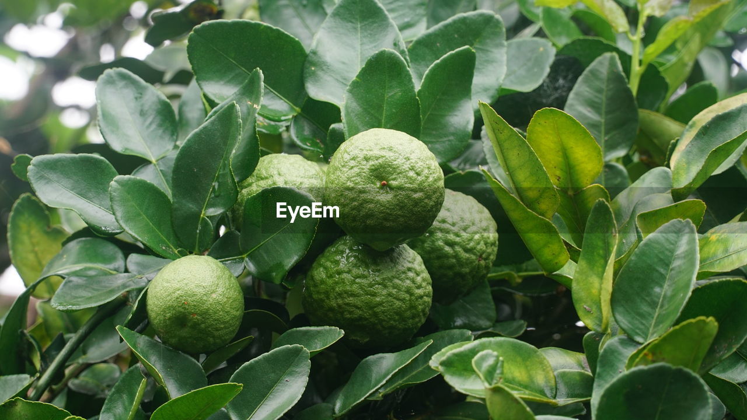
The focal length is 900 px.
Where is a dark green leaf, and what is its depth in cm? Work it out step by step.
Position in the image: (76, 186)
Edges: (34, 157), (121, 228)
Size in pixels = √((121 − 34)² + (228 − 157)²) = 112 px
True size ≈ 5.6 cm
Depth = focal length × true size / size in pixels = 900 × 5.6 / 112 = 45.0 cm
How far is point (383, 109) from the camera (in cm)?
44.0
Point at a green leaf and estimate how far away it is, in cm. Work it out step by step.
Position in the image: (205, 178)
Edges: (188, 248), (224, 108)
Size in pixels = √((224 − 188)² + (248 − 108)²) = 145 px
True size ≈ 6.9 cm
Depth = focal length × true size / size in pixels = 900 × 6.9 / 145 = 42.8 cm
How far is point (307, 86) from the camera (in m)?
0.466
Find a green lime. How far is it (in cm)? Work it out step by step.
Position in the image: (368, 293)
Edges: (306, 281), (429, 305)
Size in pixels = √((429 − 306)² + (305 − 281)²) = 125 px
True size ≈ 5.9 cm
Depth = focal length × true size / size in pixels = 900 × 5.9 / 125 = 42.5 cm
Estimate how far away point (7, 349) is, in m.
0.497
